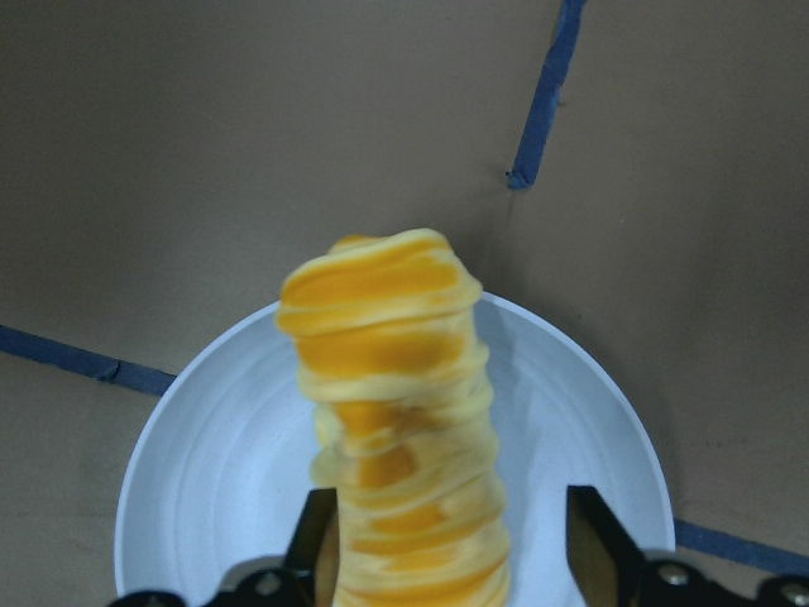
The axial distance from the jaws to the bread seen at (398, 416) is 1.7cm.
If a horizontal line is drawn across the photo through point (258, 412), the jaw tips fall below it.
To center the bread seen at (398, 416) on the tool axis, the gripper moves 1.4cm to the left and 2.2cm up.
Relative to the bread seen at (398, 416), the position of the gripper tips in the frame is lower.
